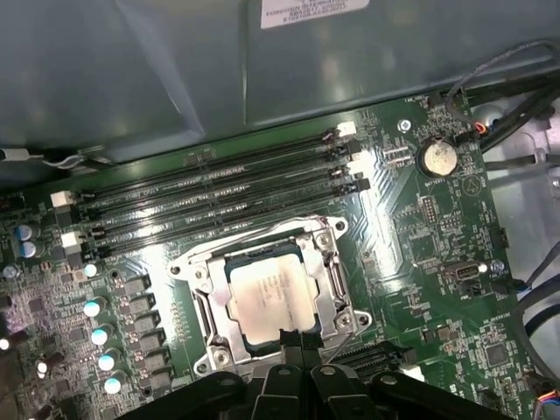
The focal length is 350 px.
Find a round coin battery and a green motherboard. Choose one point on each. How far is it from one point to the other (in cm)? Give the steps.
Round coin battery: pixel (437, 158), depth ≈ 20.1 cm
Green motherboard: pixel (420, 263), depth ≈ 20.6 cm
Gap across the image ≈ 6.2 cm
Depth gap = 20.6 - 20.1 = 0.5 cm
Distance = √(gap across the image² + depth gap²) = √(6.2² + 0.5²) = 6.2 cm
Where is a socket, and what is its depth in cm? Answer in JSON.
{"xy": [272, 297], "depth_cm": 18.9}
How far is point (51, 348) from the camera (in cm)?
18.5
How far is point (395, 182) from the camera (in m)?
0.205
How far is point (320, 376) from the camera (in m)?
0.113
